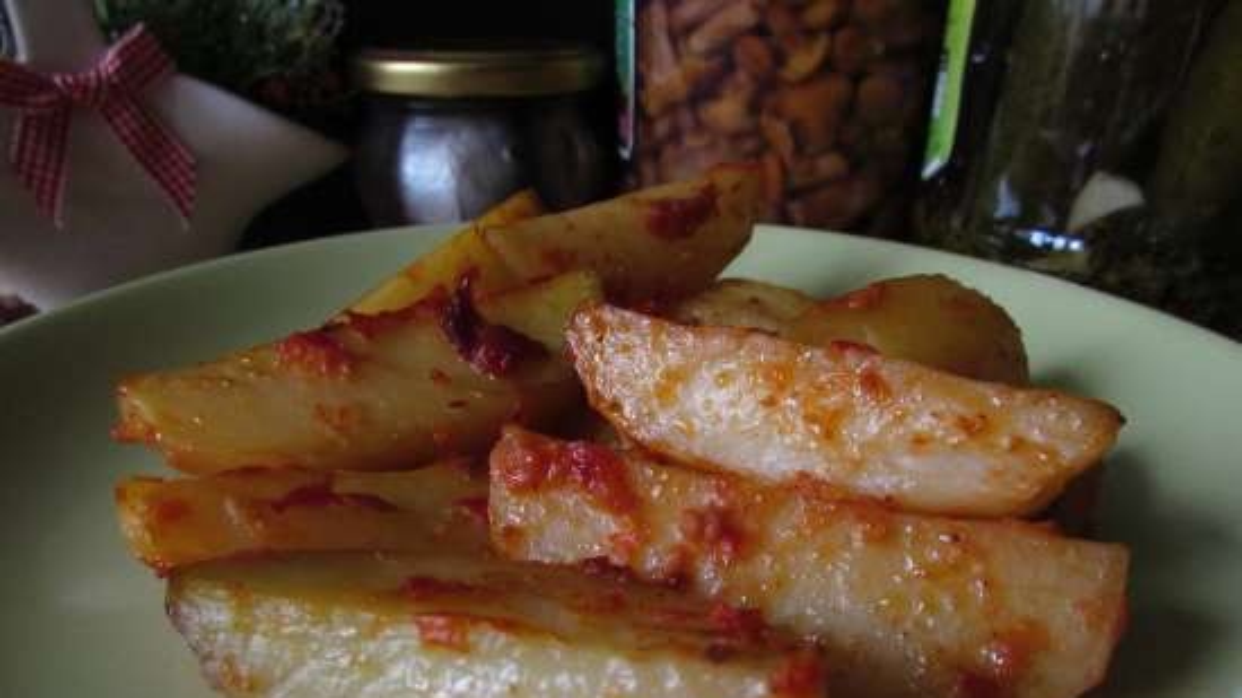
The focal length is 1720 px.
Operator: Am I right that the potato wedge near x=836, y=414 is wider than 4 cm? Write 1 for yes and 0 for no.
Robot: 0
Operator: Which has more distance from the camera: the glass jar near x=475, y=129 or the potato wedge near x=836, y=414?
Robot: The glass jar.
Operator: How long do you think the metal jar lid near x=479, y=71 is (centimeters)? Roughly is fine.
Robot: 6 cm.
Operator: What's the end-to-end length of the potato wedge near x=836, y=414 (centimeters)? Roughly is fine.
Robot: 8 cm.
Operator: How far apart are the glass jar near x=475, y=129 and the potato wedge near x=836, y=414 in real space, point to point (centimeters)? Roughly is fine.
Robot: 21 cm.
